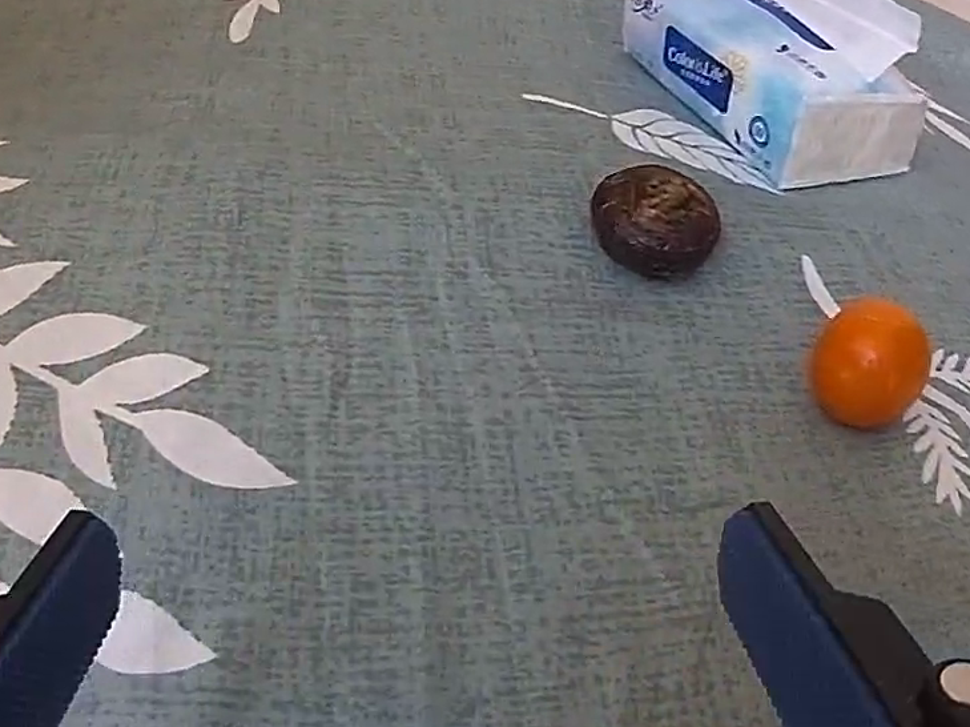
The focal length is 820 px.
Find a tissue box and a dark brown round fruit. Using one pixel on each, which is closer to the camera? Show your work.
Tissue box: pixel (748, 61), depth ~ 30.1 cm
Dark brown round fruit: pixel (652, 219), depth ~ 24.6 cm
Comparison: 24.6 < 30.1
Answer: dark brown round fruit
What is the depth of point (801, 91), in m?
0.280
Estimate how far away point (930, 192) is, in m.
0.320
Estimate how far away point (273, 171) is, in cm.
27.5
